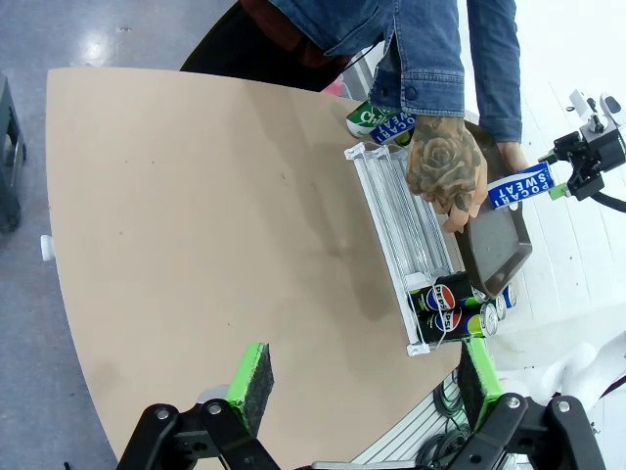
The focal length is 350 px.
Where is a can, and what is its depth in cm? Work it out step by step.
Location: (362, 121)
Edge pixels: (360, 105), (376, 127)
Apparent span = sqrt((376 - 360)**2 + (127 - 105)**2) = 27 px
Physical span ~ 4.9 cm
Distance = focal length * physical span / apparent span = 350 * 4.9 / 27 = 63.5 cm
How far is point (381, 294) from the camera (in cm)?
57.6
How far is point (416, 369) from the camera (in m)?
0.585
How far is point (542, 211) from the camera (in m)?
1.732
